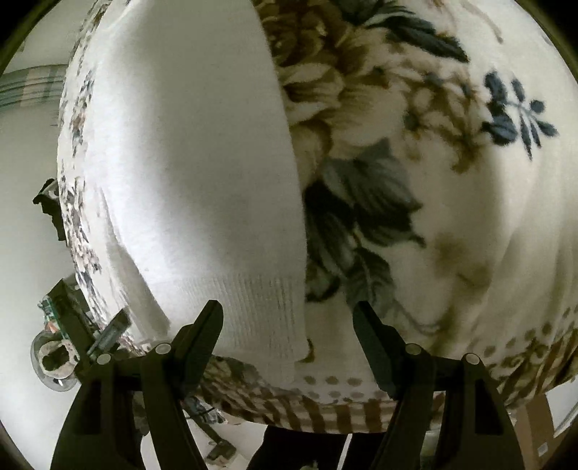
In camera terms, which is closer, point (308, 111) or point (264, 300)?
point (308, 111)

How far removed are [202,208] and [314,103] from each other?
9.7 centimetres

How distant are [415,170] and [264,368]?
0.191 metres

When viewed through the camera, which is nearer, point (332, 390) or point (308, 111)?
point (308, 111)

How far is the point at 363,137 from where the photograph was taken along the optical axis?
0.100 metres

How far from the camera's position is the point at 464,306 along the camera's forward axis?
0.328 ft

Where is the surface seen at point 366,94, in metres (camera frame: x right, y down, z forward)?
(0.042, -0.079, 0.091)

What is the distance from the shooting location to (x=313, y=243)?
0.423 ft

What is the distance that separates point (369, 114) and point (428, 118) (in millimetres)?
32

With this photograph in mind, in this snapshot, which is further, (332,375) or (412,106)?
(332,375)

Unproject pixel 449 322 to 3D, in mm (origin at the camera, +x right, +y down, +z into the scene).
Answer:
(102, 47, 106)

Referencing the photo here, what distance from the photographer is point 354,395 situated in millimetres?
156

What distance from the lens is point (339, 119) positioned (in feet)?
0.333

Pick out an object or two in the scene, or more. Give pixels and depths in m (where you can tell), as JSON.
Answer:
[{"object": "cream floral blanket", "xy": [452, 203], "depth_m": 0.090}, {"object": "cardboard box", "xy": [535, 430]}, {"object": "white knit garment", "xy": [195, 174]}]

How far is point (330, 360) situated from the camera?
15.0 cm

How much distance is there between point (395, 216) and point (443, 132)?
54mm

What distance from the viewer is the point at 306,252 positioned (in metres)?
0.131

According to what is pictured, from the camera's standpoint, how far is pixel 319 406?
17.6 cm
